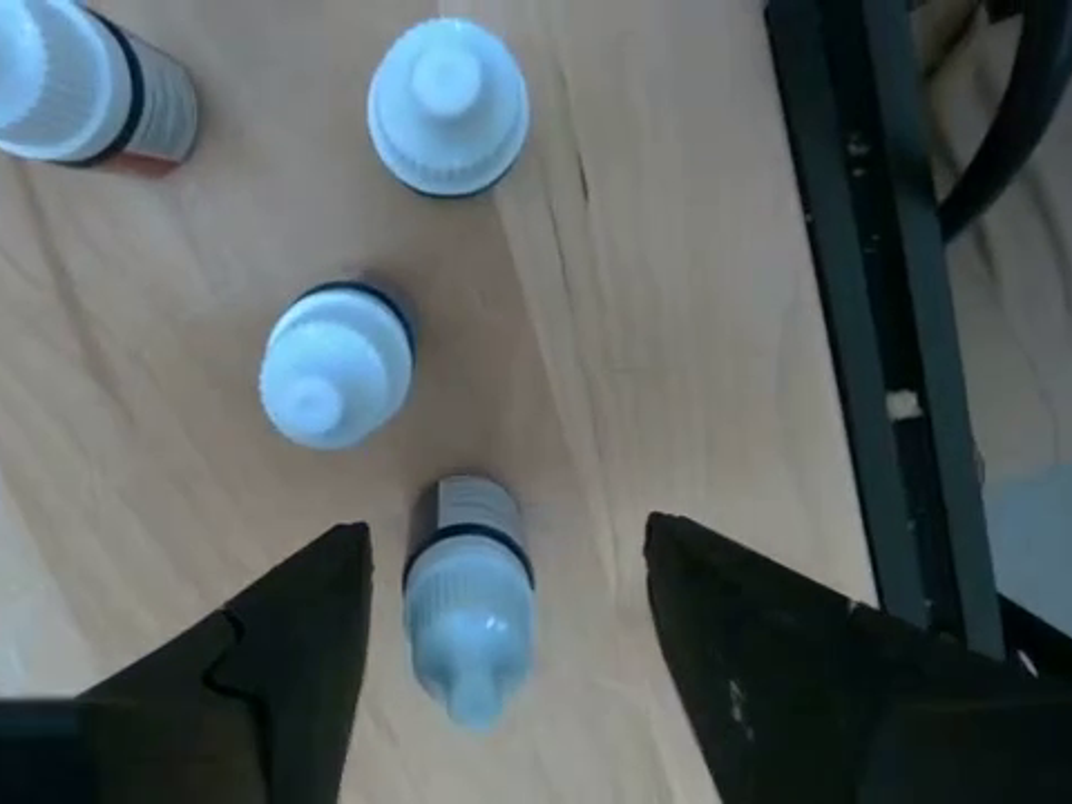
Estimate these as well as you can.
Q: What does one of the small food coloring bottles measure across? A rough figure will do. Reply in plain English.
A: The true width of one of the small food coloring bottles is 2cm.
